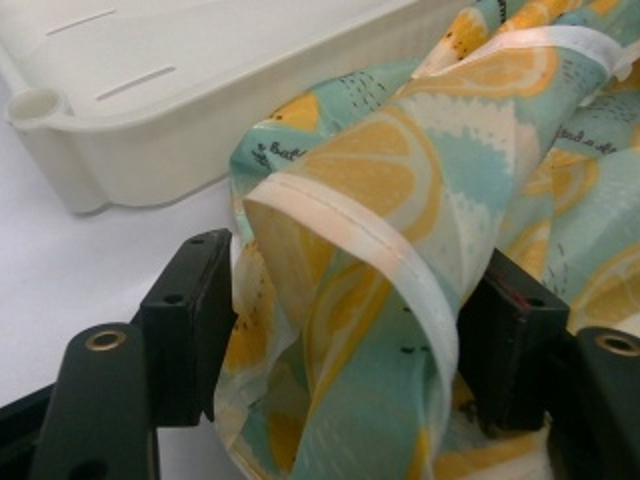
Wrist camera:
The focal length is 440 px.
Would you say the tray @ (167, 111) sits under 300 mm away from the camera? Yes
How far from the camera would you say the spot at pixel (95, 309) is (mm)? Around 117 mm
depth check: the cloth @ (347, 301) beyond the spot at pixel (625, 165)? No
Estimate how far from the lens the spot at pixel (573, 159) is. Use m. Around 0.143 m
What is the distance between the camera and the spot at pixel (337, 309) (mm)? Around 66 mm
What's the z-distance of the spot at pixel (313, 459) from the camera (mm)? Around 62 mm
